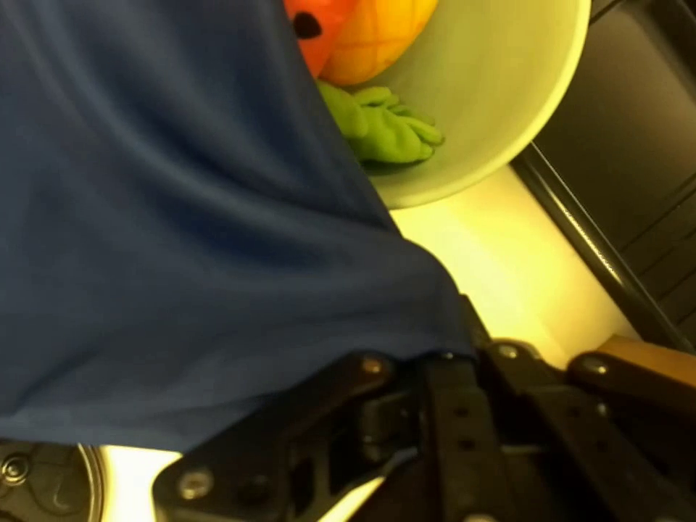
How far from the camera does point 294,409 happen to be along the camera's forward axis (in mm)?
104

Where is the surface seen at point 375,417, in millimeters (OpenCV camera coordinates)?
(6, 35, 120)

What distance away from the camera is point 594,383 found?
11.5 centimetres

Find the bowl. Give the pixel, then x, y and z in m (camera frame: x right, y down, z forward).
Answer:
(501, 80), at (0.065, -0.076, 0.225)

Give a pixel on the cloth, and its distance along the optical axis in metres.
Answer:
(117,239), 0.141 metres

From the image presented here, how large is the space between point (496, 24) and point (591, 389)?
6.88 inches

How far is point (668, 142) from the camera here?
28.8 centimetres

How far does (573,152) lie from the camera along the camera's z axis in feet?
0.929

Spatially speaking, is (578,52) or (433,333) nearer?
(433,333)

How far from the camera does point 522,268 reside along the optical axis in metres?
0.287

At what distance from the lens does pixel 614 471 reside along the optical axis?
0.080 m

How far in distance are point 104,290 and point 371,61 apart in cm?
14.0

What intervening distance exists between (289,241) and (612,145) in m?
0.222

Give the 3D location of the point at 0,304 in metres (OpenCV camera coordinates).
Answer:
(-0.093, 0.012, 0.142)

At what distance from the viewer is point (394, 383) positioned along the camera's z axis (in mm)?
122

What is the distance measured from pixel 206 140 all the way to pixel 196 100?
11mm

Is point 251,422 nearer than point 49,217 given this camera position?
Yes

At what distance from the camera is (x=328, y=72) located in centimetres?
21.7

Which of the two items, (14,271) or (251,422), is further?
(14,271)
